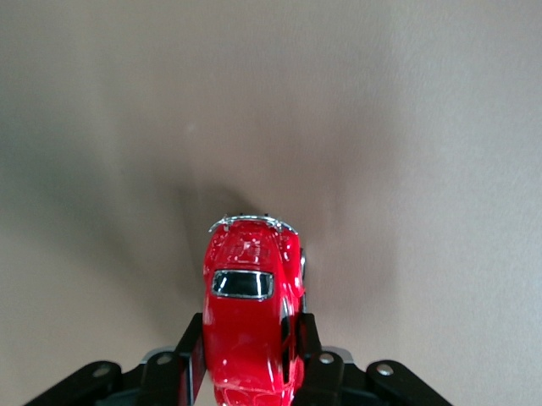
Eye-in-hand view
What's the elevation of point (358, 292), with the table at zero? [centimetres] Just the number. 0.0
